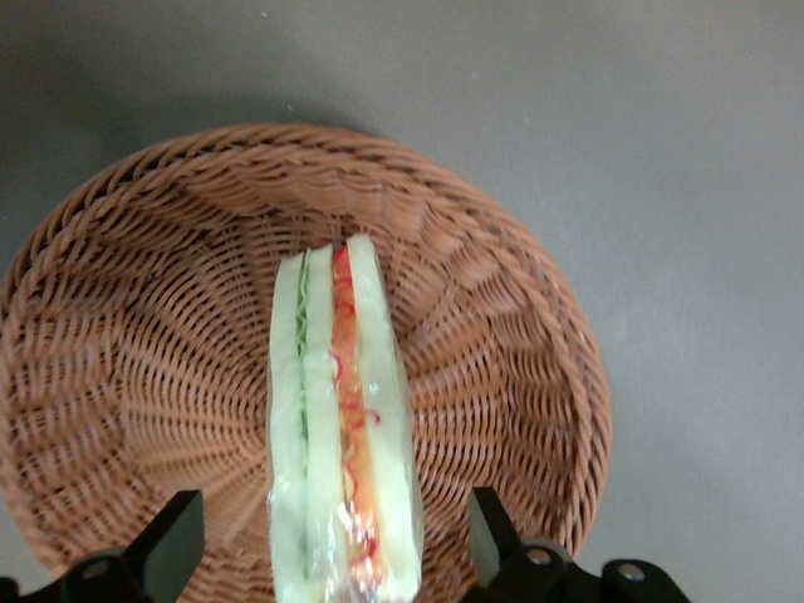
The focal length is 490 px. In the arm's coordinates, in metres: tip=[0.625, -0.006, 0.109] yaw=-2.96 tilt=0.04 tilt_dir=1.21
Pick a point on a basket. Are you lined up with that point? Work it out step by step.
Basket: pixel (135, 298)
Spot straight below the gripper: (372, 447)
Gap right in the image ≈ -0.129 m
Gap up in the image ≈ 0.040 m
Image right, in the arm's axes = (cos(yaw), sin(yaw)) = (cos(-2.96), sin(-2.96)) = (-0.984, -0.181)
Image up, in the arm's axes = (-sin(yaw), cos(yaw)) = (0.181, -0.984)
Move = gap right × image right + gap up × image up = -0.129 × (-0.984, -0.181) + 0.040 × (0.181, -0.984) = (0.134, -0.016) m
Goal = tip + move = (0.625, -0.006) + (0.134, -0.016) = (0.759, -0.022) m
Distance to move = √(0.134² + (-0.016)²) = 0.135 m
Lined up (within 0.02 m)? 0.135 ≥ 0.02, so no
